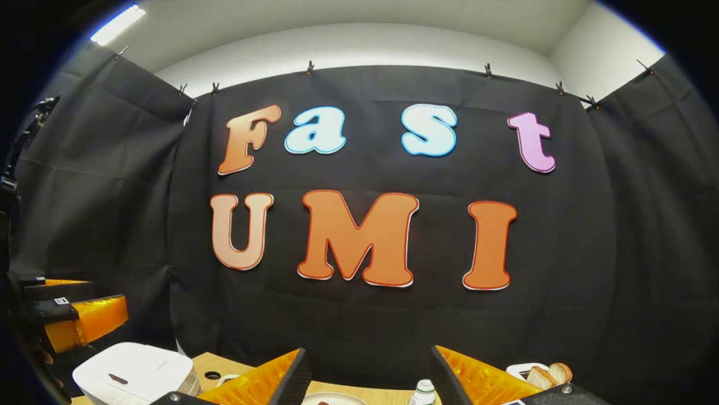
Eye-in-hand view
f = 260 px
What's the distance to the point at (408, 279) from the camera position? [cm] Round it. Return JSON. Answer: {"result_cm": 77}
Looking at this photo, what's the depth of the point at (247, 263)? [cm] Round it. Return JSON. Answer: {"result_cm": 88}
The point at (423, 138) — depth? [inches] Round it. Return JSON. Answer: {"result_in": 35}
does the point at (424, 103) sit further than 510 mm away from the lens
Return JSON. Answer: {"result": true}
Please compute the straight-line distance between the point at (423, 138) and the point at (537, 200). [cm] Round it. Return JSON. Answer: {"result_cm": 49}
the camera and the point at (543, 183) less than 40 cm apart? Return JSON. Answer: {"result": false}
